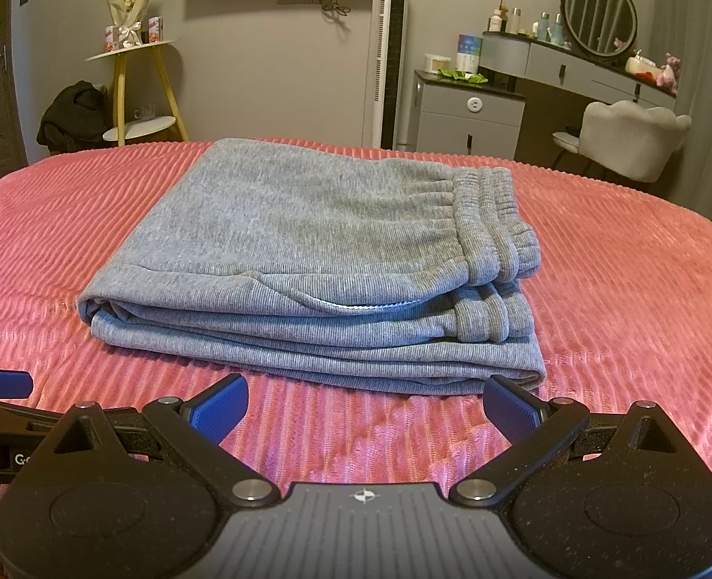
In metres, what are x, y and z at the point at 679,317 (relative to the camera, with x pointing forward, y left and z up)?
(0.295, -0.340, -0.029)

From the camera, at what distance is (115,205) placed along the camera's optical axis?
1.442ft

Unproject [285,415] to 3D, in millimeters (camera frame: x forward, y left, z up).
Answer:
(227, 44, -78)

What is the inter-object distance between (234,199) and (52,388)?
0.215m

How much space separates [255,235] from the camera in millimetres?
277

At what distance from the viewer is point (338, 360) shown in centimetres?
23.2

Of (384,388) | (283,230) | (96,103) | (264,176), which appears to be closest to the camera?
(384,388)

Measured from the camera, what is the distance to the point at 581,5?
3.778 feet

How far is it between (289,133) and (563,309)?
5.867ft

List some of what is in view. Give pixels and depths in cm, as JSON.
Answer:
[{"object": "pink ribbed bed", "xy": [639, 300], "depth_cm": 31.3}, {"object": "gray pants", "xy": [329, 259], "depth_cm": 26.3}]

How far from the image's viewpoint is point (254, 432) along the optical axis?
216mm

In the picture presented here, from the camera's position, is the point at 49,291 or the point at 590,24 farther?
the point at 590,24

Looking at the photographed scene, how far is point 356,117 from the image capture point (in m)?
1.750

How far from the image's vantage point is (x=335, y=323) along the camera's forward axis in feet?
0.739

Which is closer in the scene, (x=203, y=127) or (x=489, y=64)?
(x=489, y=64)

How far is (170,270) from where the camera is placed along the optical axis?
0.768 ft

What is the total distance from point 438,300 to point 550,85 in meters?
1.410

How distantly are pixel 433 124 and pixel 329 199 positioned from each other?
1161 mm
